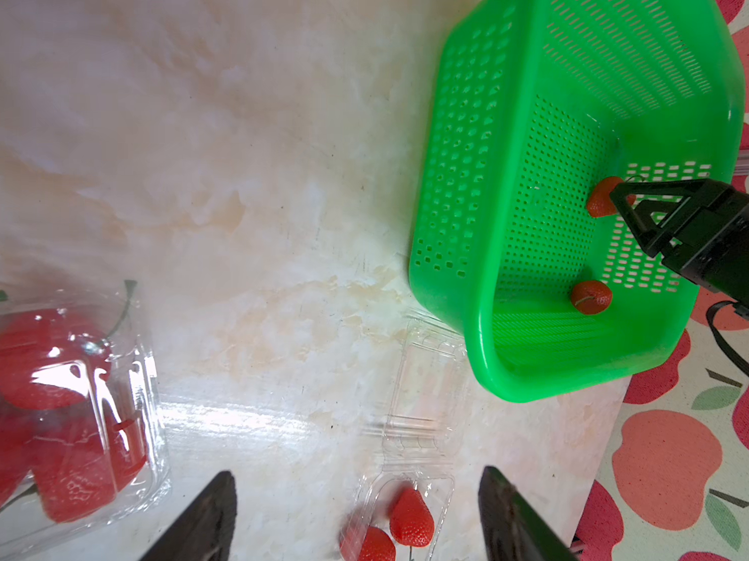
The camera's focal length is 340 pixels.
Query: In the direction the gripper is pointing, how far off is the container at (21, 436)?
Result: Roughly 0.031m
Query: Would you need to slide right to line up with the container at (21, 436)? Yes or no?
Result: No
